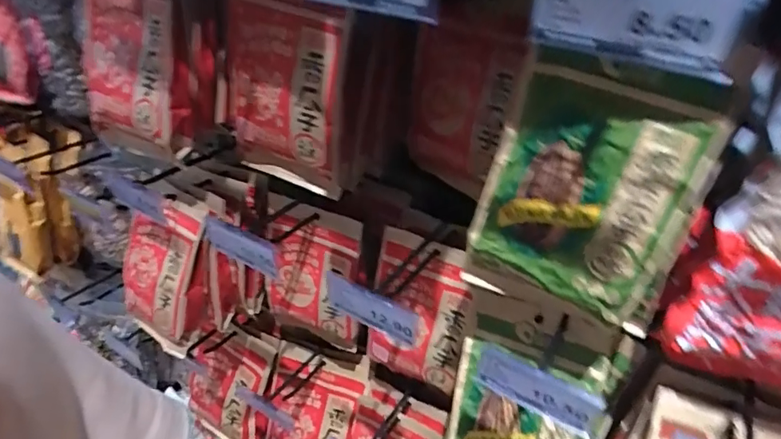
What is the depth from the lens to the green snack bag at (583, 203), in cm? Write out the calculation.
Edges: (654, 68), (569, 314)
True size across the line of sight ≈ 19.8 cm
Apparent size = √((654 − 569)² + (314 − 68)²) = 260 px
Focal length ≈ 510 px
Depth = focal length × true size / apparent size = 510 × 19.8 / 260 = 38.8 cm
